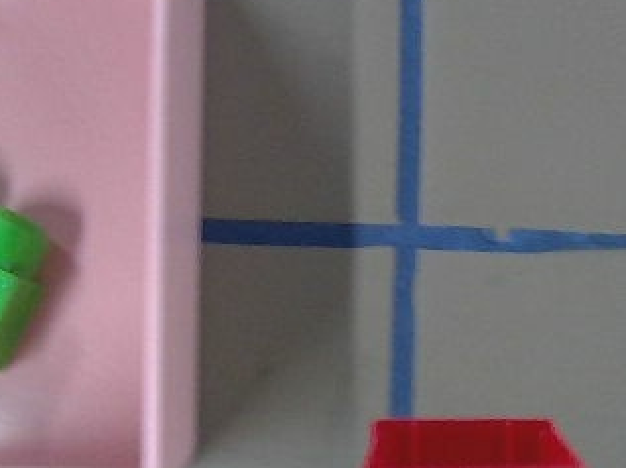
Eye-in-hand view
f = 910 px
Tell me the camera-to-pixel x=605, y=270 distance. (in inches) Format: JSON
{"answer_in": 14.0}

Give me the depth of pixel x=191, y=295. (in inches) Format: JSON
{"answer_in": 13.5}

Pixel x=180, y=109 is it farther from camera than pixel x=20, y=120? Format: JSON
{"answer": false}

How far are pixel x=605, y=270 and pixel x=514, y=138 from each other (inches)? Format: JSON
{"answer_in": 2.5}

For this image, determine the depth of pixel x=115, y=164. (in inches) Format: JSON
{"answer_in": 14.5}

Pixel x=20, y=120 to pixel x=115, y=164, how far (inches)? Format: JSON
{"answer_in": 1.6}

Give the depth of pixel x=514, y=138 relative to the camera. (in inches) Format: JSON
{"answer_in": 14.4}

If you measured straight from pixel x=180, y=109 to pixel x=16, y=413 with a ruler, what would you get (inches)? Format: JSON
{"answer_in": 5.5}

